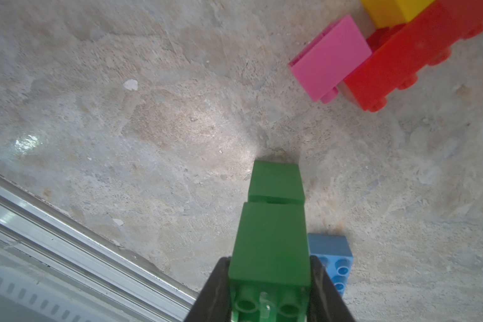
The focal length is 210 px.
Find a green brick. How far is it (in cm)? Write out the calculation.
Location: (270, 276)
Opposite edges: (230, 262), (309, 262)
Size in the image = 309 − 230 = 79 px
Physical size ≈ 3.1 cm
Distance = focal length × physical size ÷ size in the image = 210 × 3.1 ÷ 79 = 8.2 cm
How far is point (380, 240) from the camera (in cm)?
16.1
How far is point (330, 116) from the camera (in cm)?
12.6
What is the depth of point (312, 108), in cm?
12.4
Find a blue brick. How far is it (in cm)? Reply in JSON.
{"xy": [329, 247], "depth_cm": 15.2}
